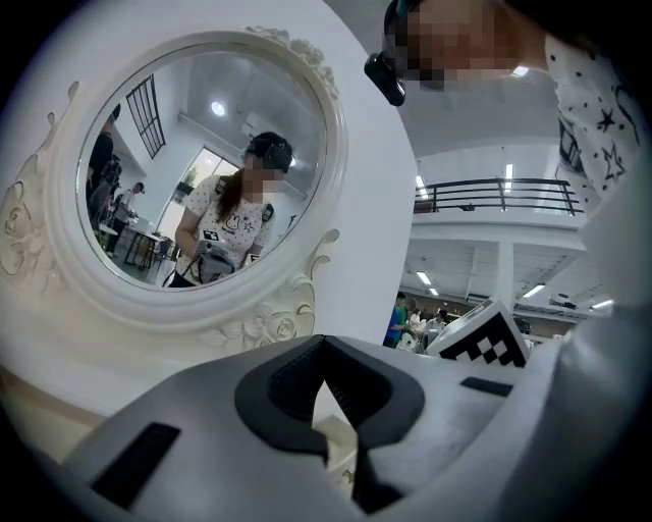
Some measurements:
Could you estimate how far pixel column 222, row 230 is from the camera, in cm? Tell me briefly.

Roughly 21.9 cm from the viewpoint.

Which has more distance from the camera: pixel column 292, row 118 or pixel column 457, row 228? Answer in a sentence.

Pixel column 457, row 228, it's more distant.

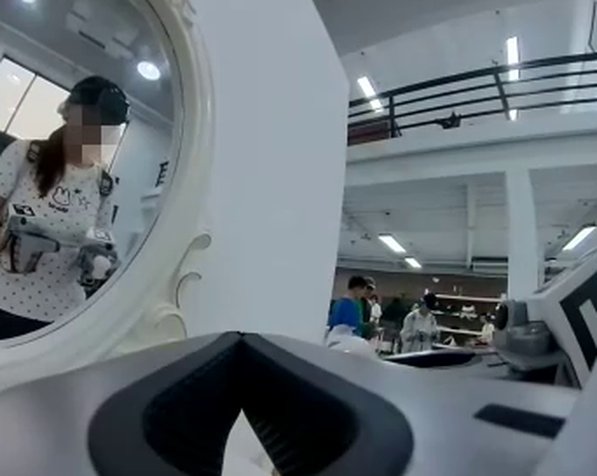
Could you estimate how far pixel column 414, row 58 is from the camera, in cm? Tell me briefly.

Roughly 380.8 cm from the viewpoint.

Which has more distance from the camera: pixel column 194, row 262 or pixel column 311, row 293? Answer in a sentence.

Pixel column 311, row 293, it's more distant.

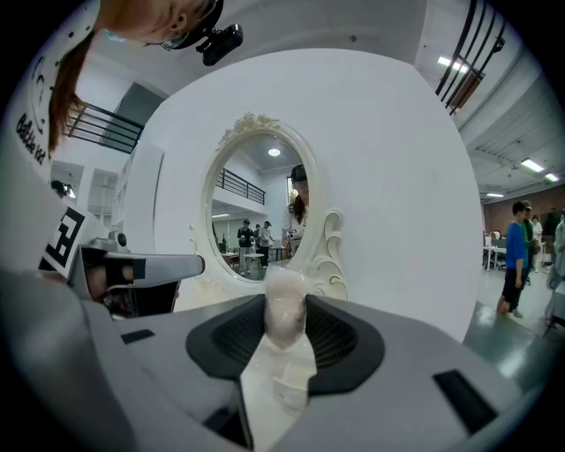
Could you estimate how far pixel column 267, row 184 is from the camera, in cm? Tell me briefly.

Roughly 45.6 cm from the viewpoint.

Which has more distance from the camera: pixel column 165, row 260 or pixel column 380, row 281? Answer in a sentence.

Pixel column 380, row 281, it's more distant.

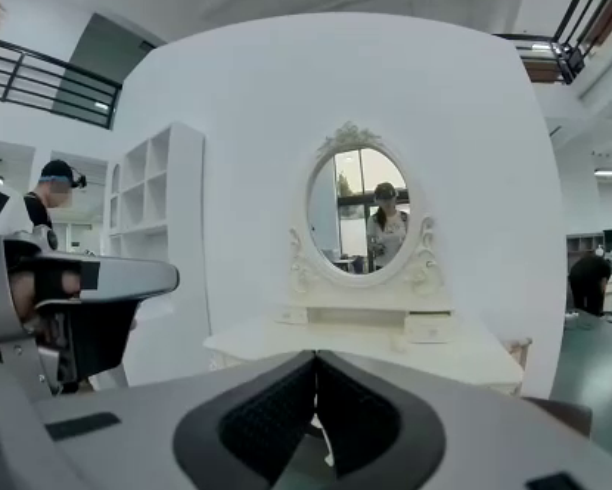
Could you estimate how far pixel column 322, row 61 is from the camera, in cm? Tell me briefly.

Roughly 97.1 cm from the viewpoint.

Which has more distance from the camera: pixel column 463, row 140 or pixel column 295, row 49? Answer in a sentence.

Pixel column 295, row 49, it's more distant.

